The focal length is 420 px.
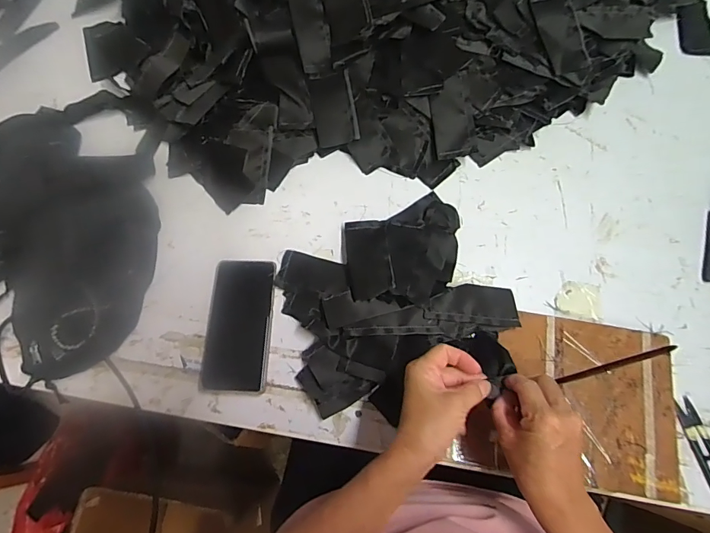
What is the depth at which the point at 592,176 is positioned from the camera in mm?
595

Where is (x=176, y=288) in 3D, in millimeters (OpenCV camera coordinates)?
(-232, 28, 543)

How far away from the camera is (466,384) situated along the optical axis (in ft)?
1.361

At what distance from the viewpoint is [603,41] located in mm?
594

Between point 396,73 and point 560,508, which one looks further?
point 396,73

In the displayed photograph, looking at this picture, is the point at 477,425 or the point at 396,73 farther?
the point at 396,73

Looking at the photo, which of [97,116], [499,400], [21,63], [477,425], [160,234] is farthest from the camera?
[21,63]

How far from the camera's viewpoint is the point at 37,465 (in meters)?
1.114

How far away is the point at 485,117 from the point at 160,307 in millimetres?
503

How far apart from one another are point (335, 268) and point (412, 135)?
21.8cm

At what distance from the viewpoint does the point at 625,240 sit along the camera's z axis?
0.554m

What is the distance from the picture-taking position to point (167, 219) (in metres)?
0.566

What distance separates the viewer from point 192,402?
493 millimetres

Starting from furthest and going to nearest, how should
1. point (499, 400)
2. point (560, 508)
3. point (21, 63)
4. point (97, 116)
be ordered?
point (21, 63) > point (97, 116) > point (499, 400) > point (560, 508)

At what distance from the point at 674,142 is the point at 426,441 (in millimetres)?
575

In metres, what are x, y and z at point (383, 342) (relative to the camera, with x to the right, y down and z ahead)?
(0.032, 0.085, 0.477)

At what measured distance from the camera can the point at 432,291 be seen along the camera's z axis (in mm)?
506

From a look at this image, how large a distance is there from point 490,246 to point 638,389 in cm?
22.8

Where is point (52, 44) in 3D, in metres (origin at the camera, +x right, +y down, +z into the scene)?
(-0.500, -0.365, 0.686)

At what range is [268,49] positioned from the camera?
59.3cm

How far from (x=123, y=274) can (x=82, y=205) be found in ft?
0.300

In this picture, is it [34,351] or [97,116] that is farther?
[97,116]

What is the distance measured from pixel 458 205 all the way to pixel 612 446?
1.078ft
